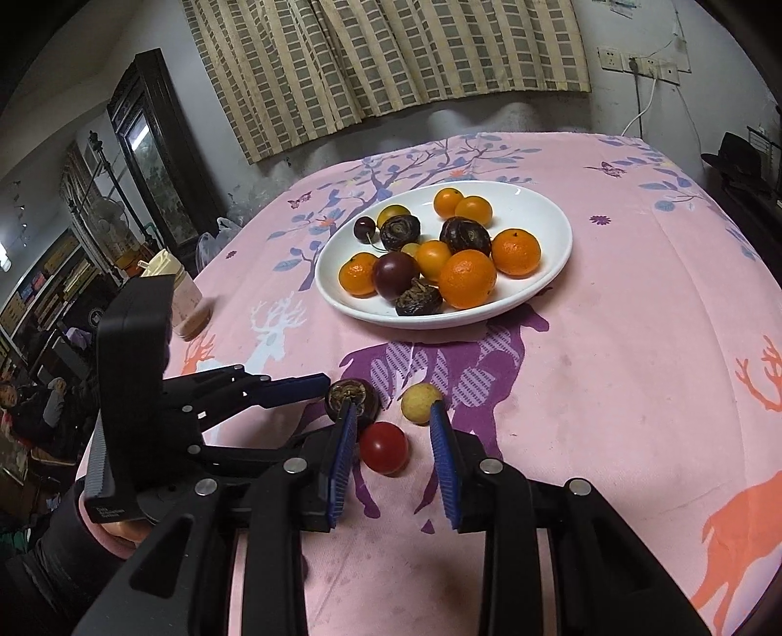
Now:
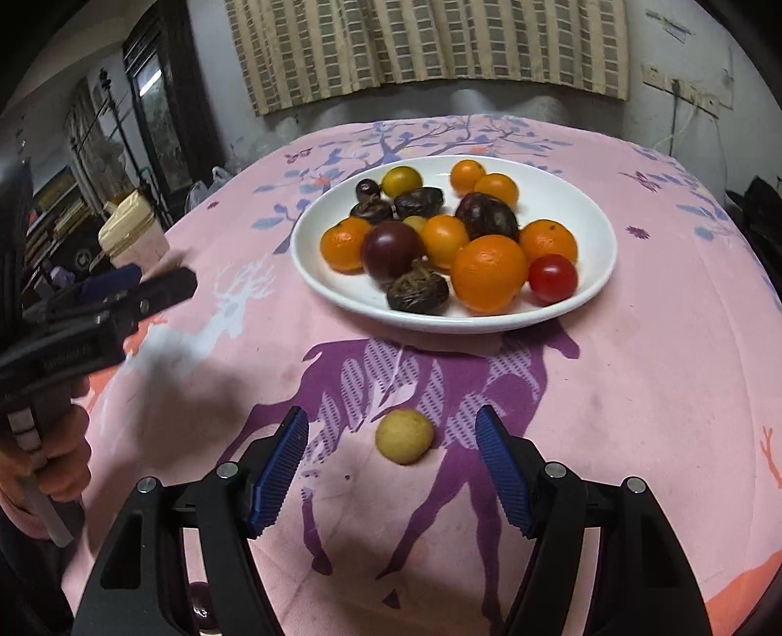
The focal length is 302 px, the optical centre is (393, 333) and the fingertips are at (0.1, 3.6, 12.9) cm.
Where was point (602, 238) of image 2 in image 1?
[561, 233]
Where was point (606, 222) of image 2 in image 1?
[564, 219]
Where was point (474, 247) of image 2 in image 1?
[451, 262]
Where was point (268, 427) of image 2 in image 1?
[318, 420]
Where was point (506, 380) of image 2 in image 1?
[493, 355]
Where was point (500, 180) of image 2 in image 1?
[474, 201]
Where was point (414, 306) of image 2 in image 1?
[417, 312]
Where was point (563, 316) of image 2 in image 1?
[530, 301]
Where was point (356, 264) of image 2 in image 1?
[369, 289]
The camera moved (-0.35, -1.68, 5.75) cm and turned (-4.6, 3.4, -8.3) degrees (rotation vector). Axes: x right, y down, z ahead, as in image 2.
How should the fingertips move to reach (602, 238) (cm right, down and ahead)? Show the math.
Same point in image 1: (561, 233)
Lens distortion: too large to triangulate
Depth ≈ 17.5 cm
Right of the camera ≈ 15.4 cm
Down from the camera ≈ -7.0 cm
From the fingertips = (right, down, depth) - fingertips = (15.4, -7.0, 17.5) - (0.1, 3.6, 12.9) = (15.3, -10.6, 4.6) cm
Between the fingers? no
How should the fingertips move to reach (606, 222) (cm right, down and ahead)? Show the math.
Same point in image 1: (564, 219)
Lens distortion: too large to triangulate
Depth ≈ 17.7 cm
Right of the camera ≈ 16.3 cm
Down from the camera ≈ -8.5 cm
From the fingertips = (right, down, depth) - fingertips = (16.3, -8.5, 17.7) - (0.1, 3.6, 12.9) = (16.2, -12.1, 4.8) cm
Between the fingers? no
